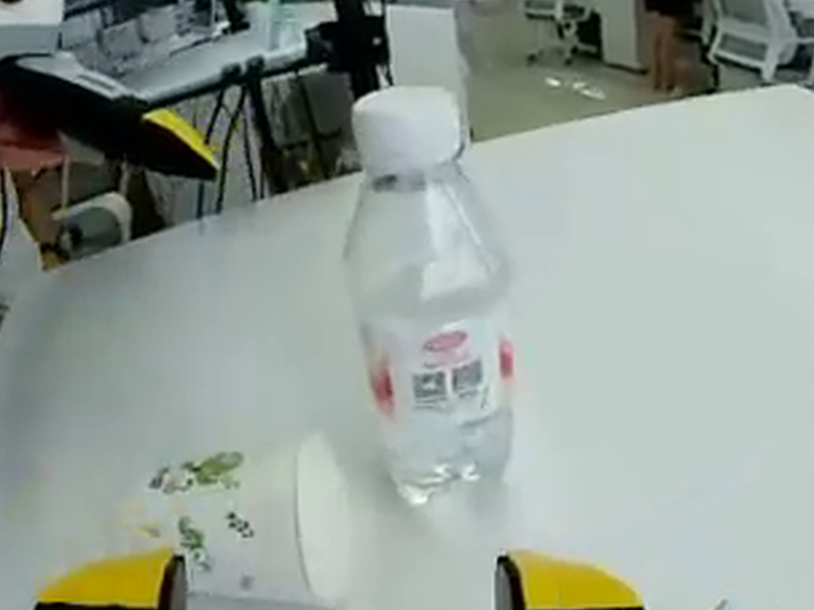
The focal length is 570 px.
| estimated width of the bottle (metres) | 0.05 |
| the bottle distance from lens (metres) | 0.17 |
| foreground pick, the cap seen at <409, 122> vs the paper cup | cap |
